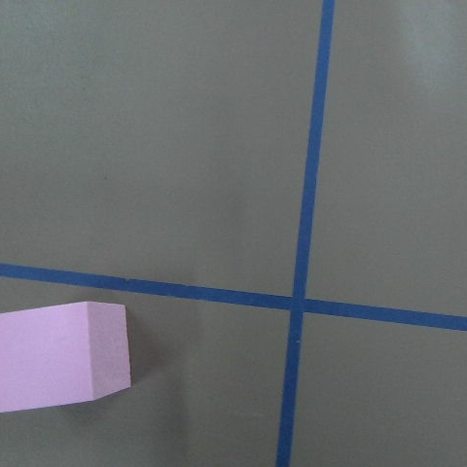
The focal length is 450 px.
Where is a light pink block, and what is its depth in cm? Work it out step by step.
Location: (62, 354)
Edges: (53, 306), (65, 403)
Size in pixels = √((65 − 53)² + (403 − 306)²) = 98 px
True size ≈ 6.0 cm
Depth = focal length × true size ÷ size in pixels = 450 × 6.0 ÷ 98 = 27.6 cm
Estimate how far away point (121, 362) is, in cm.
32.2
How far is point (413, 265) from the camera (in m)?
0.338
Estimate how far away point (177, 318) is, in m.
0.341
